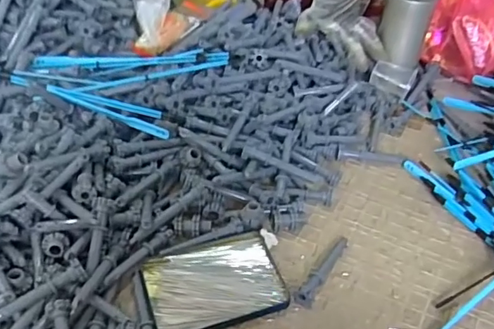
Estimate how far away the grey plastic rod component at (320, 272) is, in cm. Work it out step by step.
Edges: (341, 237), (300, 304)
Physical size ≈ 8.1 cm
Size in the image = √((341 - 300)² + (304 - 237)²) = 79 px
Focal length ≈ 500 px
Distance from the camera = focal length · physical size / size in the image = 500 · 8.1 / 79 = 51.3 cm
